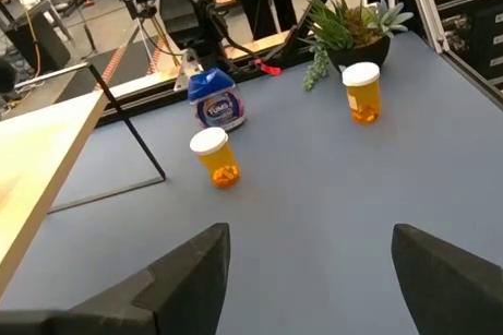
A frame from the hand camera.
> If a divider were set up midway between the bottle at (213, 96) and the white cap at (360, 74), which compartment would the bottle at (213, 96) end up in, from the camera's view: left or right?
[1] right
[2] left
[2] left
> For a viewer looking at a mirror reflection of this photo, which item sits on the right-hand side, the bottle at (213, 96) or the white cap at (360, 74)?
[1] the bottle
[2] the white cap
[1] the bottle
